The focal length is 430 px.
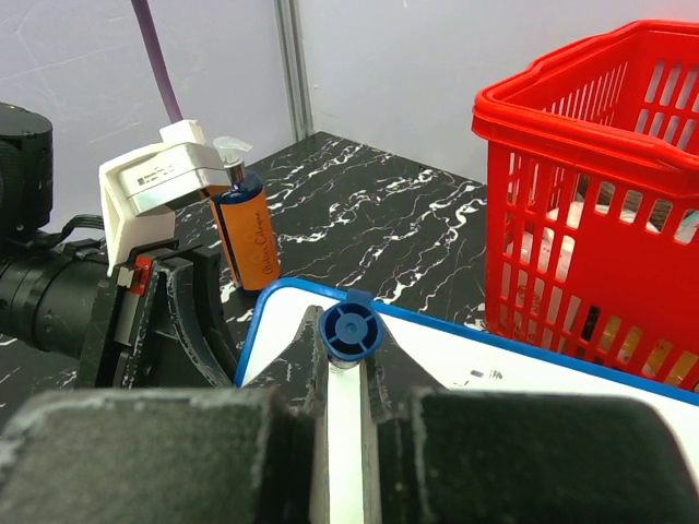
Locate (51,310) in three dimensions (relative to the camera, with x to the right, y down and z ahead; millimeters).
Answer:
(-157, 23, 219)

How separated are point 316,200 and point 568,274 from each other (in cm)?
41.2

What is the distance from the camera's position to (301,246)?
561 mm

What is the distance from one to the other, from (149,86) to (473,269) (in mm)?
514

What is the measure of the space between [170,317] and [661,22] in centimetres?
51.8

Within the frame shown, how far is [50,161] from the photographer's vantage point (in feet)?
0.736

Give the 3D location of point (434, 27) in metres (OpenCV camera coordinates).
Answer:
(0.110, -0.327, 0.580)

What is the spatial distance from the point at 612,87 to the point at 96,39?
60.8cm

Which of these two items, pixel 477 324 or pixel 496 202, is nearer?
pixel 496 202

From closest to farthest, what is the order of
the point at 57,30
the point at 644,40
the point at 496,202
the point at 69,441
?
the point at 69,441
the point at 496,202
the point at 644,40
the point at 57,30

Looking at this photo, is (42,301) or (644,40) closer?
(42,301)

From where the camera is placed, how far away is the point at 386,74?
0.672 meters

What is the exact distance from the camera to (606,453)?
3.7cm

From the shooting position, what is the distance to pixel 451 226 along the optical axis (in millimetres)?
577

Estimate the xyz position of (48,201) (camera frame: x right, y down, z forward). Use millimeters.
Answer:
(-166, -36, 230)

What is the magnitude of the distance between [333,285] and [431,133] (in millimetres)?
326

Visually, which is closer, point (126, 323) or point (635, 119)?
point (126, 323)

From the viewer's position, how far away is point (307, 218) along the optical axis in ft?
2.001

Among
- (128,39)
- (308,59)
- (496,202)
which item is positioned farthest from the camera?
(308,59)

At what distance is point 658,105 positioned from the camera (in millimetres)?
448

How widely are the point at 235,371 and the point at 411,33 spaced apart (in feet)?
1.806

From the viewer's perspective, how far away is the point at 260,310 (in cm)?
25.4

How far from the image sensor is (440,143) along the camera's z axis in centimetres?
67.6
